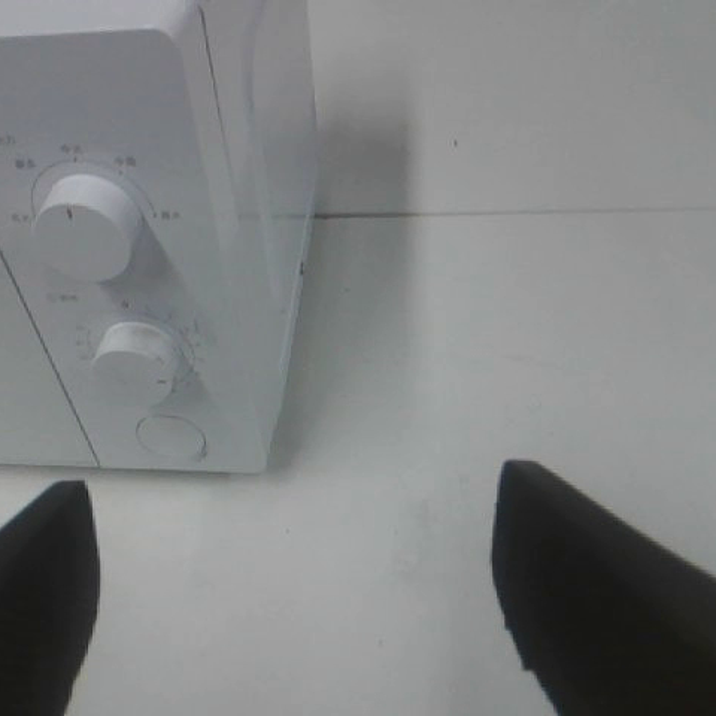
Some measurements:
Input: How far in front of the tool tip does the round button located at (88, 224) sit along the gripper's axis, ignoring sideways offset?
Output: ~6.5 in
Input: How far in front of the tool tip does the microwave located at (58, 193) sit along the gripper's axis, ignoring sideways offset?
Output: ~6.7 in
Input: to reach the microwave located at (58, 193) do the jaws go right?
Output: no
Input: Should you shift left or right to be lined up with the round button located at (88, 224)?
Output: left
